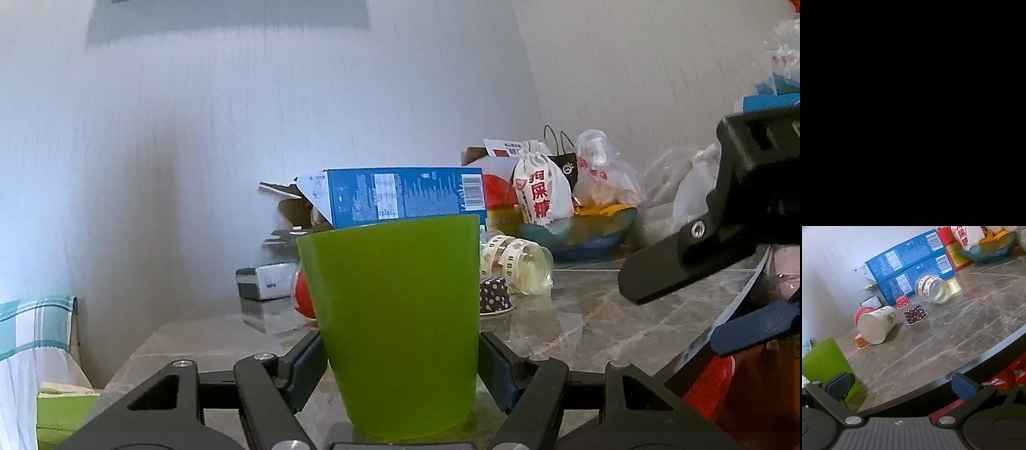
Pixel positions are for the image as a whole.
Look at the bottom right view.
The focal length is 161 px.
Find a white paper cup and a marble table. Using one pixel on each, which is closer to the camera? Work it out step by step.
White paper cup: pixel (877, 326), depth ≈ 31.9 cm
Marble table: pixel (978, 321), depth ≈ 20.9 cm
Compare the depths: 20.9 < 31.9
Answer: marble table
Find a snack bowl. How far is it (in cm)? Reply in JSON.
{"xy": [989, 250], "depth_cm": 39.9}
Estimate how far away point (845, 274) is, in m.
0.808
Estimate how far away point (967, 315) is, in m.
0.242
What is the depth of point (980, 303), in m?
0.251
